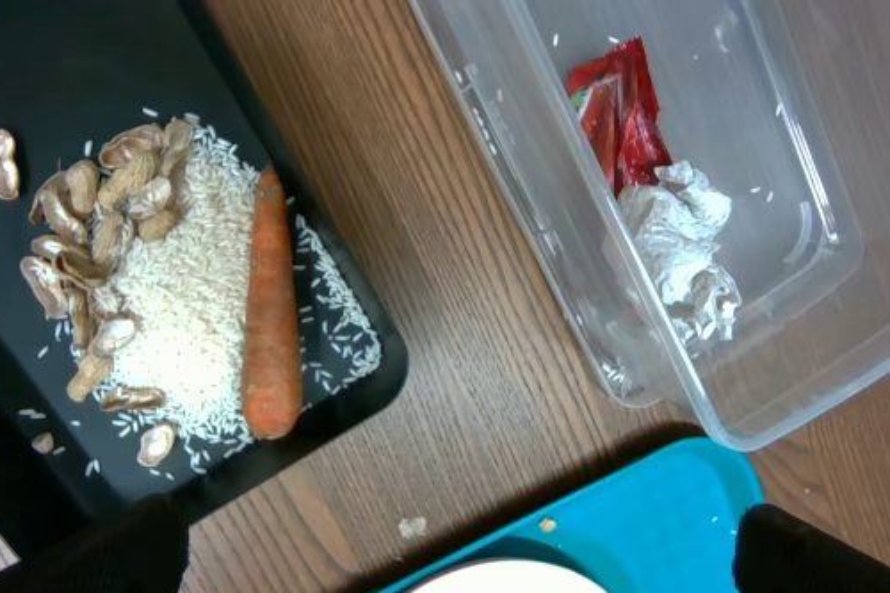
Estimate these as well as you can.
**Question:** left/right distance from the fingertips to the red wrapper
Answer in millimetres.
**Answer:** 75 mm right

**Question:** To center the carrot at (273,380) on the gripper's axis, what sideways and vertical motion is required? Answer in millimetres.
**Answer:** 87 mm left and 67 mm down

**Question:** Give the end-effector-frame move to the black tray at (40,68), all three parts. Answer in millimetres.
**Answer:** 188 mm left, 62 mm up and 206 mm forward

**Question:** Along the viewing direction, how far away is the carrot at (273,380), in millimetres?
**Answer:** 263 mm

